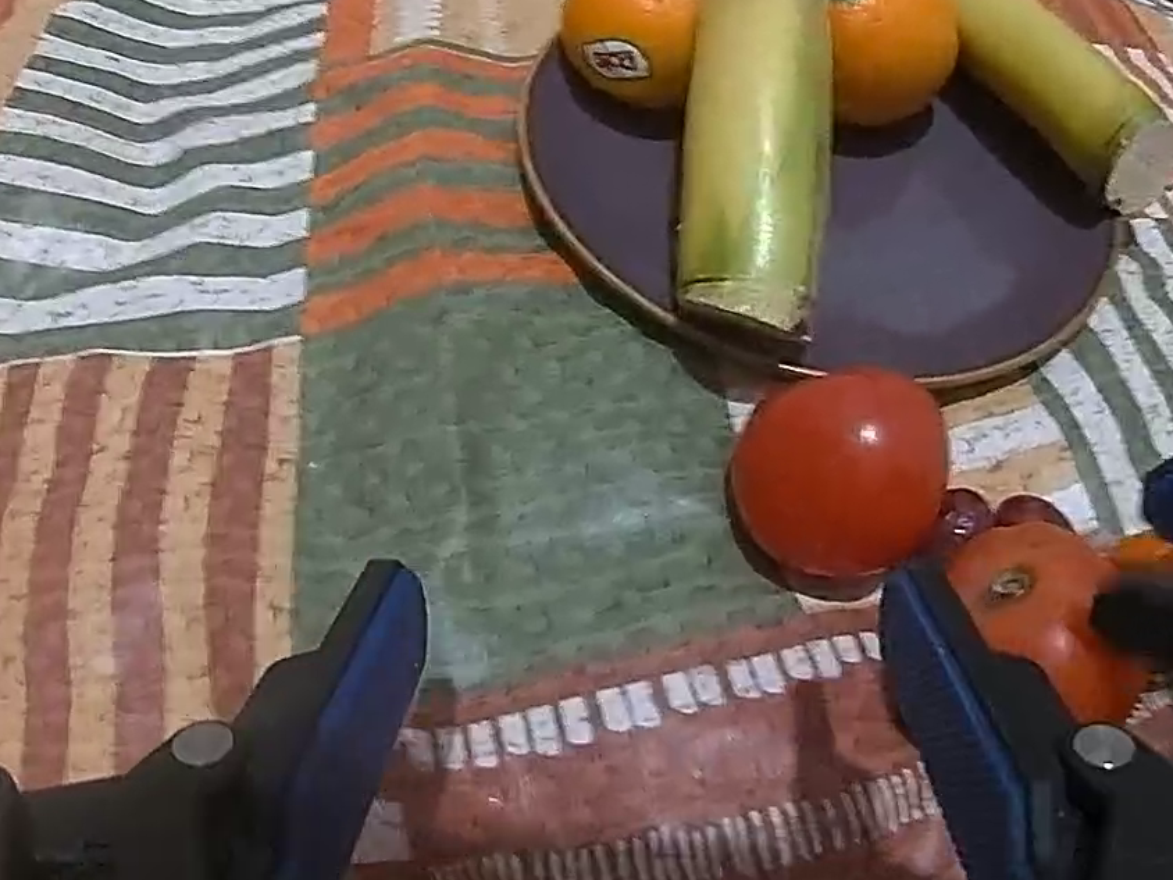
is the red tomato at column 842, row 459 too wide for a gripper opening of 6 cm? Reply YES or NO.
NO

Horizontally in the photo, is the path from the patchwork cloth at column 154, row 296 to the dark round plate at column 966, row 253 to the right or to the left?
right

The dark round plate at column 966, row 253 doesn't move, so does the red tomato at column 842, row 459 have to travel farther from the camera or closer to the camera to get to it?
farther

